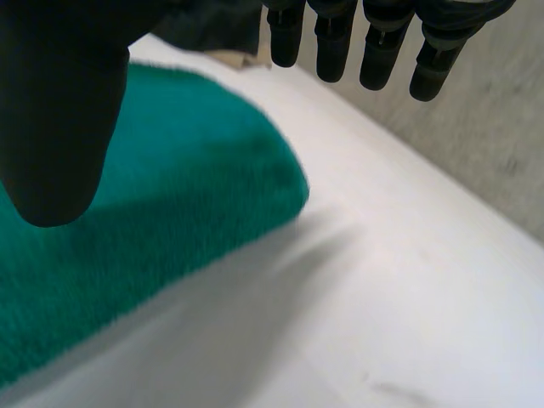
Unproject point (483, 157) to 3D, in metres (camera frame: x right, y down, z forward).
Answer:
(0.367, -0.075, 0.569)

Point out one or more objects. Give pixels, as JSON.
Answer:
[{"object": "green towel", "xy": [162, 230]}]

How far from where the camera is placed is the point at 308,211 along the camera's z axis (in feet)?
0.93

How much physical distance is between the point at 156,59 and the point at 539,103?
560mm

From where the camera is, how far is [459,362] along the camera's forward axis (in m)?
0.22

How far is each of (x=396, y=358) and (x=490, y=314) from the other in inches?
5.68

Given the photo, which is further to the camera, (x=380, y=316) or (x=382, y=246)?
(x=382, y=246)

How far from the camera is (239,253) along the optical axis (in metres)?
0.21

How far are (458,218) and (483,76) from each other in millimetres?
269

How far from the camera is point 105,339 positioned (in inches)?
5.45

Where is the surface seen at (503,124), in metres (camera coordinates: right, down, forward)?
(0.383, -0.125, 0.541)

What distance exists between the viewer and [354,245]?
0.27m

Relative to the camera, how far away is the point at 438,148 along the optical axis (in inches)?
23.98

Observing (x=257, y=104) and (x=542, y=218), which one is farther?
(x=542, y=218)

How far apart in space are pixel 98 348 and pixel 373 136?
531 mm

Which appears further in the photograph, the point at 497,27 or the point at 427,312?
the point at 497,27

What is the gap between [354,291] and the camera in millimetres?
230

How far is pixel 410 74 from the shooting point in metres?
0.61
